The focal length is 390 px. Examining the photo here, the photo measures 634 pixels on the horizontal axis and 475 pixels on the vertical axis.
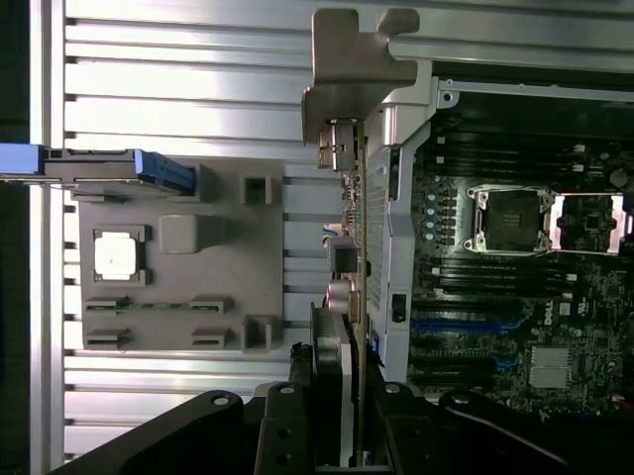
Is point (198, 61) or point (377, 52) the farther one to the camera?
point (198, 61)

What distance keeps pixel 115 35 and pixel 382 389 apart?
0.47 meters

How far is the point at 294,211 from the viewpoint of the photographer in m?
0.43

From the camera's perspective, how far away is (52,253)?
42.3 cm

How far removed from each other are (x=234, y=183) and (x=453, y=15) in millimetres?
301

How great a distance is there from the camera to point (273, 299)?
427 millimetres

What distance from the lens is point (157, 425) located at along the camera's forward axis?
88 mm

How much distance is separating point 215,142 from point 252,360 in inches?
9.63

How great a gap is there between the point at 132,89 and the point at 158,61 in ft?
0.13

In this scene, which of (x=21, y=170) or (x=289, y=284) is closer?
(x=21, y=170)

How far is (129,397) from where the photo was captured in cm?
43.4

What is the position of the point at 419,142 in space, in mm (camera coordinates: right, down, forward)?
(73, -70, 277)

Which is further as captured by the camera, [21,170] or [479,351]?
[479,351]

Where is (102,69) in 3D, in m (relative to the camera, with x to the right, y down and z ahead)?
(-0.231, -0.186, 0.417)

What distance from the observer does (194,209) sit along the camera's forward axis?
41.8 cm

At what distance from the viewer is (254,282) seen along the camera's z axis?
0.42 metres

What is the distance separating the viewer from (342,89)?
10.9 centimetres

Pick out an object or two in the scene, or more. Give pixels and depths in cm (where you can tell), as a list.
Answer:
- metal bracket (352, 74): 10.4 cm
- gpu (350, 229)
